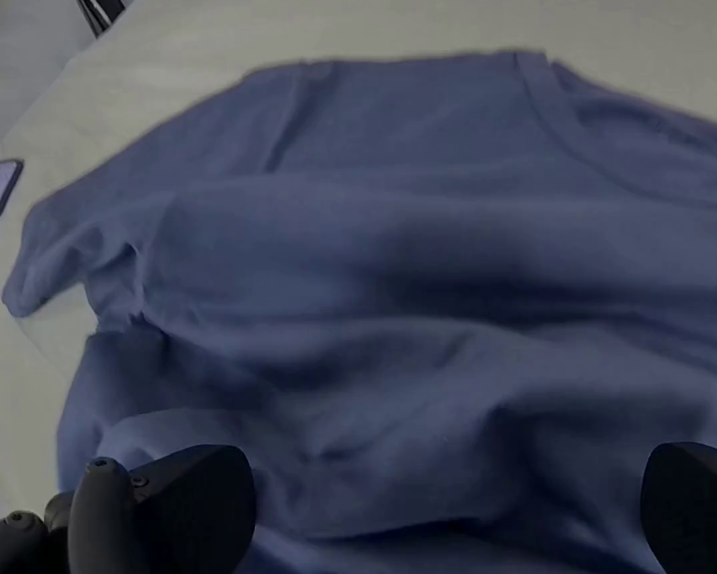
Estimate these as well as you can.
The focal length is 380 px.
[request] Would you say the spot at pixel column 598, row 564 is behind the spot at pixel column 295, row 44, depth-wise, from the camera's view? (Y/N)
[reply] N
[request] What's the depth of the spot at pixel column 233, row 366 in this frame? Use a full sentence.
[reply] The spot at pixel column 233, row 366 sits 14.0 cm from the camera.
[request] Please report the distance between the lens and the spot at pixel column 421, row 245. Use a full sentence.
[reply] The distance between the camera and the spot at pixel column 421, row 245 comes out to 13.7 cm.
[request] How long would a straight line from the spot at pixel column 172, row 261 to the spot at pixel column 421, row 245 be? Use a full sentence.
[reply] Taking depth into account, the spot at pixel column 172, row 261 and the spot at pixel column 421, row 245 are 11.2 cm apart.
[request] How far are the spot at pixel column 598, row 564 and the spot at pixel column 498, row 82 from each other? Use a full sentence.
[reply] The segment joining the spot at pixel column 598, row 564 and the spot at pixel column 498, row 82 has a length of 24.1 cm.
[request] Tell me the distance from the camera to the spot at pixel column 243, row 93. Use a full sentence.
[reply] Seen from the camera, the spot at pixel column 243, row 93 lies at a depth of 21.3 cm.
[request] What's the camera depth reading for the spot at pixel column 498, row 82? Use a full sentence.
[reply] The spot at pixel column 498, row 82 is at a depth of 18.9 cm.
